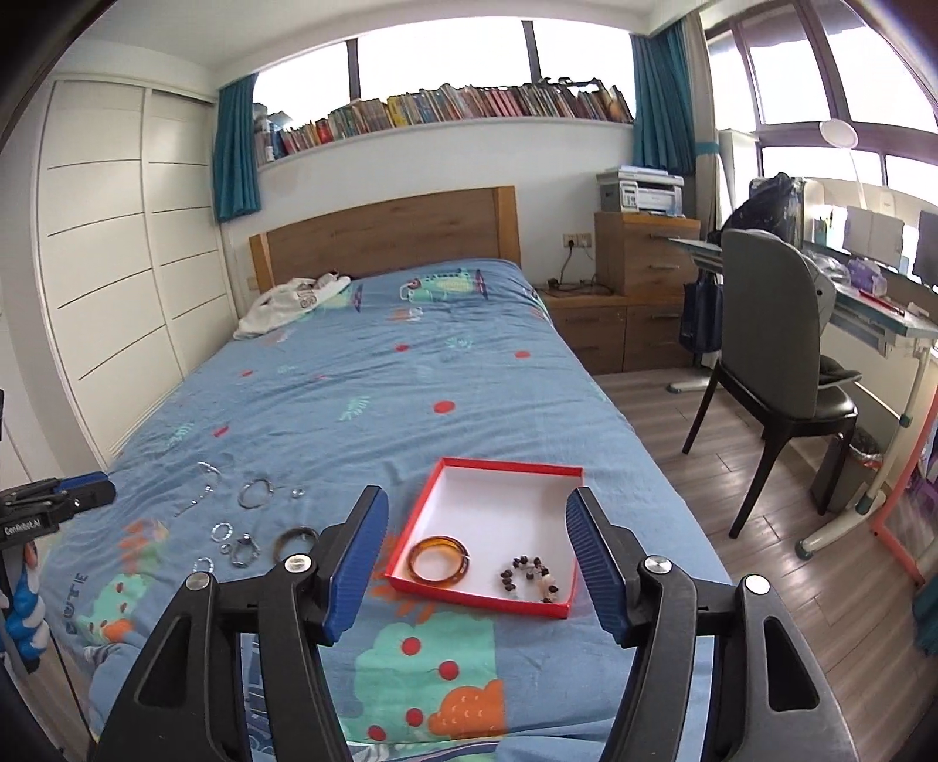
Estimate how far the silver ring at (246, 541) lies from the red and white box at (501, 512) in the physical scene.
around 38.3 cm
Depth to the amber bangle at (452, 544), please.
around 42.0 cm
